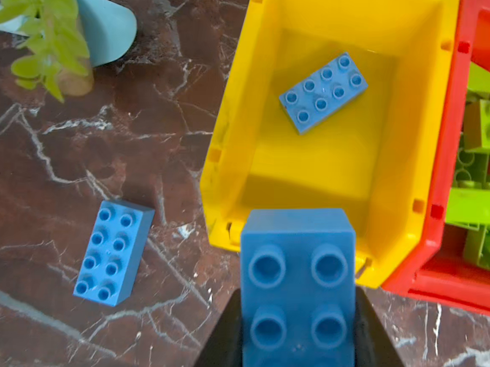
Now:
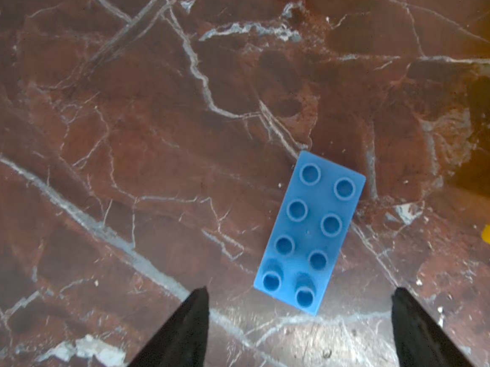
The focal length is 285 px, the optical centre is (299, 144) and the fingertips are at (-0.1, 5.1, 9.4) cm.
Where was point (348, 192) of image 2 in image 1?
[128, 223]
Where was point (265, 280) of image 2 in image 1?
[77, 288]
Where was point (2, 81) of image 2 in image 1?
out of view
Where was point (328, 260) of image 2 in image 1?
[117, 267]
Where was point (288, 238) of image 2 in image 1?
[91, 258]
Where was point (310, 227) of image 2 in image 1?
[106, 249]
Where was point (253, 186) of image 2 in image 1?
[83, 228]
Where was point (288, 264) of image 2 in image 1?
[96, 275]
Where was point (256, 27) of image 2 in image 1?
[82, 122]
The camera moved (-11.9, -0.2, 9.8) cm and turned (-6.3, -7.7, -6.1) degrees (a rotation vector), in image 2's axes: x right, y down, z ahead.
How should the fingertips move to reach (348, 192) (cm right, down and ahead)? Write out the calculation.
Same point in image 1: (128, 223)
Lens distortion: small
Corrected for the turn = (128, 223) rotated by (6.3, 7.7, 6.1) degrees = (174, 171)
Parallax in x = 174 - 348 = -174 px
Pixels from centre = 174 - 299 = -125 px
Depth = (focal length * move right - pixels from centre * move ahead) / parallax = (285 * (-11.9) - (-125) * 9.8) / (-174) = (-3391.5 - (-1225)) / (-174) = -2166.5 / (-174) = 12.5 cm
Right of the camera = (x - centre x) * depth / focal length = (348 - 299) * 12.5 / 285 = 2.1 cm
Down from the camera = (y - centre y) * depth / focal length = (192 - 144) * 12.5 / 285 = 2.1 cm
Offset = (right, down, depth) - fingertips = (2.1, 2.1, 12.5) - (-0.1, 5.1, 9.4) = (2.2, -3.0, 3.1) cm
Between the fingers? no
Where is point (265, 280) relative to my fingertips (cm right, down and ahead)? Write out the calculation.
Same point in image 1: (77, 288)
Lens distortion: small
Corrected for the turn = (77, 288) rotated by (6.3, 7.7, 6.1) degrees = (130, 221)
Parallax in x = 130 - 265 = -135 px
Pixels from centre = 130 - 299 = -169 px
Depth = (focal length * move right - pixels from centre * move ahead) / parallax = (285 * (-11.9) - (-169) * 9.8) / (-135) = (-3391.5 - (-1656.2)) / (-135) = -1735.3 / (-135) = 12.9 cm
Right of the camera ~ -1.5 cm
Down from the camera ~ 5.8 cm
Offset = (right, down, depth) - fingertips = (-1.5, 5.8, 12.9) - (-0.1, 5.1, 9.4) = (-1.4, 0.7, 3.5) cm
Between the fingers? no
